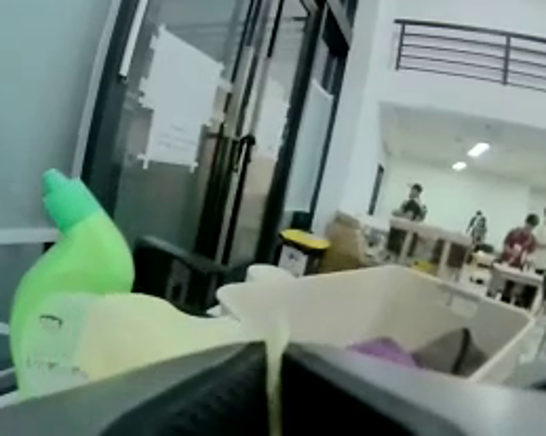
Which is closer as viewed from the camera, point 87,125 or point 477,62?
point 87,125

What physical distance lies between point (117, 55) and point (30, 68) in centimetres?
28.8

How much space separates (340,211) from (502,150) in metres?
3.04

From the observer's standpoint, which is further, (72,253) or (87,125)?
(87,125)

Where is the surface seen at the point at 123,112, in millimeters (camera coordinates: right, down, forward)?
(-537, -370, 1031)

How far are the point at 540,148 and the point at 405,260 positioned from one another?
352.3cm

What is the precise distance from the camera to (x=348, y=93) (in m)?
3.20

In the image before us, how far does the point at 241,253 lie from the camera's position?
2318 millimetres

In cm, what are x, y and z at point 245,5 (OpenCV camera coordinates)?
(-15.3, -119.6, 155.2)

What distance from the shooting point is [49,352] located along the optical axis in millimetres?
193

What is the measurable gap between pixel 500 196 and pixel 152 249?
5.40 m

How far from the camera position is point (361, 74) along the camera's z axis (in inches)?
123.63

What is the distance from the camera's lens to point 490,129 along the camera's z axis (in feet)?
12.40

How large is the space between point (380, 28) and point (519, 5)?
92.69 inches

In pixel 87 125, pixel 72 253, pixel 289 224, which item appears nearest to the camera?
pixel 72 253

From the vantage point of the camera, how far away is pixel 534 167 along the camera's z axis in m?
4.06

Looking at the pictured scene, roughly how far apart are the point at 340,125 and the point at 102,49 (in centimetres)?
269.5

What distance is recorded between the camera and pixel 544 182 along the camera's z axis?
4.03 metres

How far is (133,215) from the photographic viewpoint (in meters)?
1.28

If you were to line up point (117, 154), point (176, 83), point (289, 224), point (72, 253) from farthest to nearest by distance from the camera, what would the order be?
point (289, 224) > point (176, 83) > point (117, 154) > point (72, 253)

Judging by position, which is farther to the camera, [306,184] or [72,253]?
[306,184]

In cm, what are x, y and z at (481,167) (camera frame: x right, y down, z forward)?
(323.6, -72.7, 438.6)

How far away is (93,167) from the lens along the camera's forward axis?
98.1 cm
